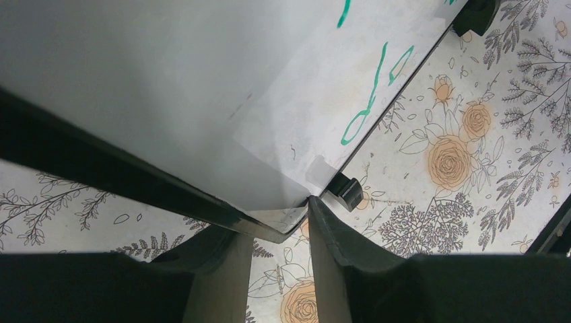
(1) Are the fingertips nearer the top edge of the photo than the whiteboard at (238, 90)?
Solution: no
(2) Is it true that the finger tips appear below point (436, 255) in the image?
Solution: no
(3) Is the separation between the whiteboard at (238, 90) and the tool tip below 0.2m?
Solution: yes
